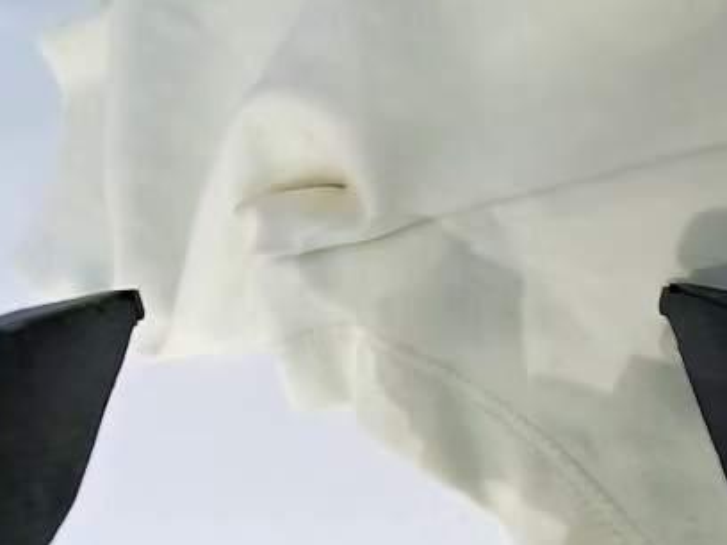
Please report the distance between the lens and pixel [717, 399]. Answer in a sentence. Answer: Its depth is about 7.3 centimeters.
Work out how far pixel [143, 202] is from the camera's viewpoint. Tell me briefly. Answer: Approximately 19.2 centimeters.
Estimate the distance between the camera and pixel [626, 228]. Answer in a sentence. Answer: Its depth is about 9.1 centimeters.
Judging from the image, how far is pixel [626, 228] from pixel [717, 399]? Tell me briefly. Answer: Estimated: 3.3 centimeters.
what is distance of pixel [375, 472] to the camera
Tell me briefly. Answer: Approximately 13.2 centimeters.
